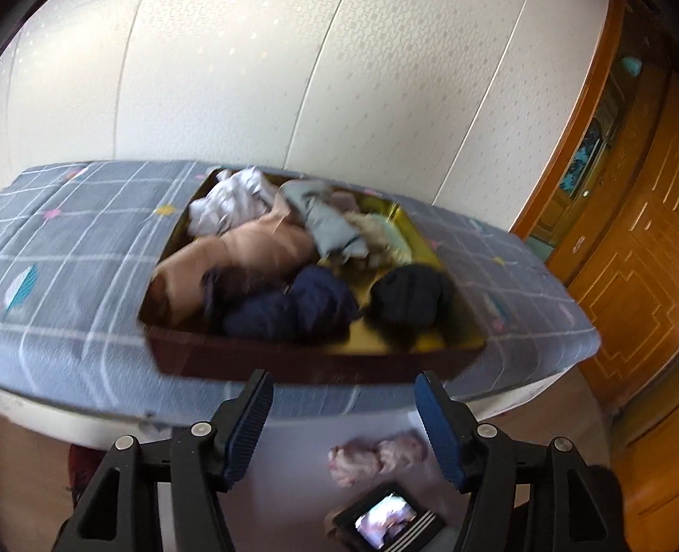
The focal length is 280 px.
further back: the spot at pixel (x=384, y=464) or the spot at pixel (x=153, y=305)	The spot at pixel (x=384, y=464).
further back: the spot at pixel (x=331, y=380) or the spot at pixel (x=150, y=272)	The spot at pixel (x=150, y=272).
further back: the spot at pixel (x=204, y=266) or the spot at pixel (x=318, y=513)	The spot at pixel (x=318, y=513).
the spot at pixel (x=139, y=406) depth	17 centimetres.
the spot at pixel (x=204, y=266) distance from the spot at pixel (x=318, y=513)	38 centimetres.
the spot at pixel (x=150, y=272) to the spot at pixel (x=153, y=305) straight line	10 centimetres.
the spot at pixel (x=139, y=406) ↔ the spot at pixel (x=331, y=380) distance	17 centimetres.
